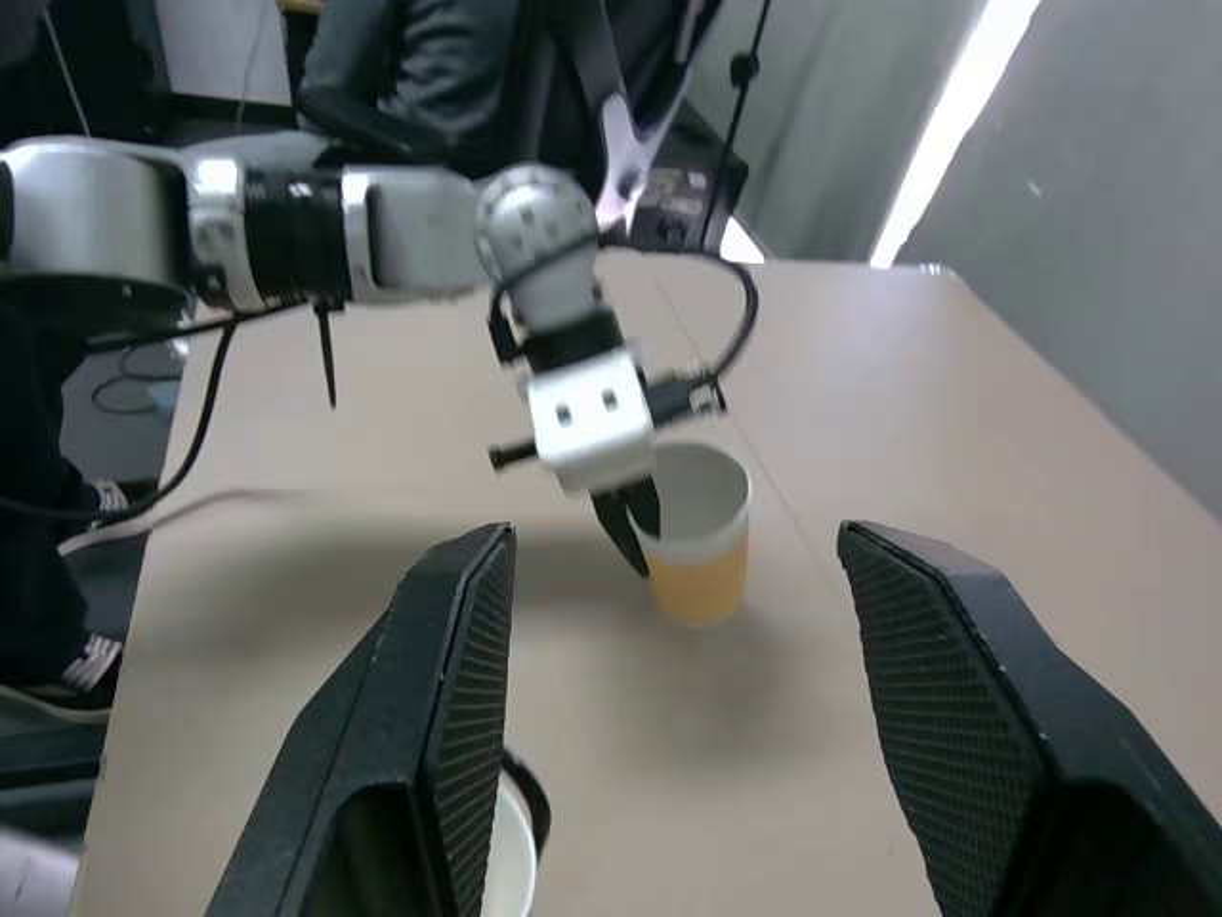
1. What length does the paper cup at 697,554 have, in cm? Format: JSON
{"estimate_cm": 10.3}
